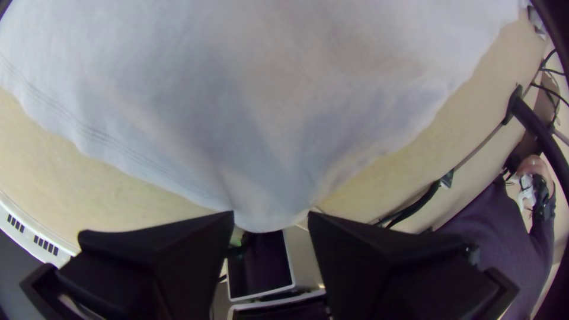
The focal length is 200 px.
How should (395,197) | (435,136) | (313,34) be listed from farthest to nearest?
(395,197) > (435,136) > (313,34)

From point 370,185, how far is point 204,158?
0.123 m

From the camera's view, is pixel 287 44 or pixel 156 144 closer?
pixel 287 44

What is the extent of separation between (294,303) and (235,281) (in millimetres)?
55

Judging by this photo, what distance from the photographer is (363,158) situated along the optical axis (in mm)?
107

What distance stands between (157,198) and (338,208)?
141mm

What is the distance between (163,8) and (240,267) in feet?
0.587

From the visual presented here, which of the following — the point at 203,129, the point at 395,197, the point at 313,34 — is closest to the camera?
the point at 313,34

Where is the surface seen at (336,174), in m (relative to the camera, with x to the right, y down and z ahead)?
(0.038, 0.006, 0.113)

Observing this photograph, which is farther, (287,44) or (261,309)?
(261,309)

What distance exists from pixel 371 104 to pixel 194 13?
0.082 metres

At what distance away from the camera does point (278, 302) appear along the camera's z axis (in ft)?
0.404

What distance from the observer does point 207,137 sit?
88 millimetres

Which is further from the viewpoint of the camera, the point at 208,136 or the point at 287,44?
the point at 208,136

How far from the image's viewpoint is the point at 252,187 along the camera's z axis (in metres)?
0.107

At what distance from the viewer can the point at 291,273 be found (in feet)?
0.413

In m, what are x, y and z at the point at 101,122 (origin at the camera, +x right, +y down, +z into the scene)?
(-0.083, -0.020, 0.074)

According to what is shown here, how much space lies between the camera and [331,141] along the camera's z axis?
95 mm

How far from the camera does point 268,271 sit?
137 millimetres

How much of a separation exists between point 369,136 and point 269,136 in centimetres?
5.1

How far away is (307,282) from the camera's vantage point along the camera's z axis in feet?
0.421

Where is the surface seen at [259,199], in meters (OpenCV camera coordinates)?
(-0.006, 0.020, 0.112)

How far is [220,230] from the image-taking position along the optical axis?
3.30 inches
